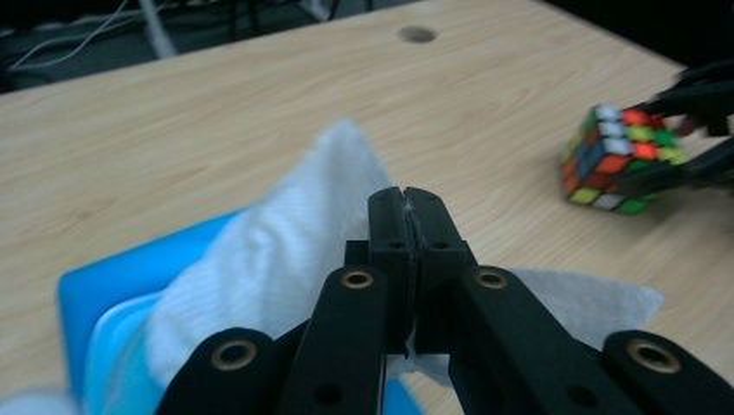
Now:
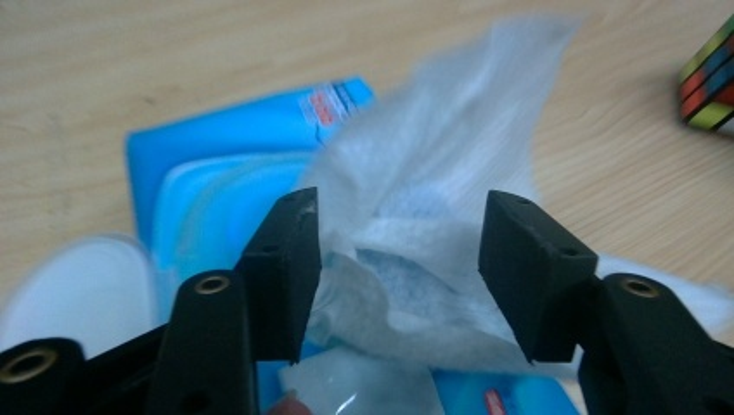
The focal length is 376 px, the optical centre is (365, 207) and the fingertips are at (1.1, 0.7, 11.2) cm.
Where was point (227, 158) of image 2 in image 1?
[155, 295]
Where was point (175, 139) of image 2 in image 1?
[105, 279]
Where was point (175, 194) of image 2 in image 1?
[105, 340]
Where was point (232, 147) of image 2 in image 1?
[160, 283]
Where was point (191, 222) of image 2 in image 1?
[120, 369]
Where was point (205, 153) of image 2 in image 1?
[133, 291]
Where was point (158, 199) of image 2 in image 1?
[89, 349]
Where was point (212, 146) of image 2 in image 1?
[140, 283]
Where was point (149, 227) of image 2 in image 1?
[81, 379]
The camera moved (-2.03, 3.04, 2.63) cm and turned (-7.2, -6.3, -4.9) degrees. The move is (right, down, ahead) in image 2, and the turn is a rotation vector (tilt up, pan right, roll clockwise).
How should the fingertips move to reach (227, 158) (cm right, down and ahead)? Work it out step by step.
Match in image 1: (155, 295)
Lens distortion: small
Corrected for the turn = (155, 295) rotated by (7.2, 6.3, 4.9) degrees = (205, 228)
Parallax in y = 228 - 158 = 70 px
Pixels from centre = 228 - 207 = 21 px
Depth = (focal length · move down - pixels from centre · move ahead) / parallax = (376 · 3.04 - 21 · 2.63) / 70 = (1143.04 - 55.23) / 70 = 1087.81 / 70 = 15.5 cm
Right of the camera = (x - centre x) · depth / focal length = (227 - 365) · 15.5 / 376 = -5.7 cm
Down from the camera = (y - centre y) · depth / focal length = (158 - 207) · 15.5 / 376 = -2.0 cm
From the fingertips = (right, down, depth) - fingertips = (-5.7, -2.0, 15.5) - (1.1, 0.7, 11.2) = (-6.8, -2.7, 4.3) cm
If I closed now, would that point be between the fingertips? no
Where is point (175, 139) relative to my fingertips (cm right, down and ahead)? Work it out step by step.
Match in image 1: (105, 279)
Lens distortion: small
Corrected for the turn = (105, 279) rotated by (7.2, 6.3, 4.9) degrees = (162, 209)
Parallax in y = 209 - 139 = 70 px
Pixels from centre = 209 - 207 = 2 px
Depth = (focal length · move down - pixels from centre · move ahead) / parallax = (376 · 3.04 - 2 · 2.63) / 70 = (1143.04 - 5.26) / 70 = 1137.78 / 70 = 16.3 cm
Right of the camera = (x - centre x) · depth / focal length = (175 - 365) · 16.3 / 376 = -8.2 cm
Down from the camera = (y - centre y) · depth / focal length = (139 - 207) · 16.3 / 376 = -2.9 cm
From the fingertips = (right, down, depth) - fingertips = (-8.2, -2.9, 16.3) - (1.1, 0.7, 11.2) = (-9.3, -3.6, 5.1) cm
If I closed now, would that point be between the fingertips? no
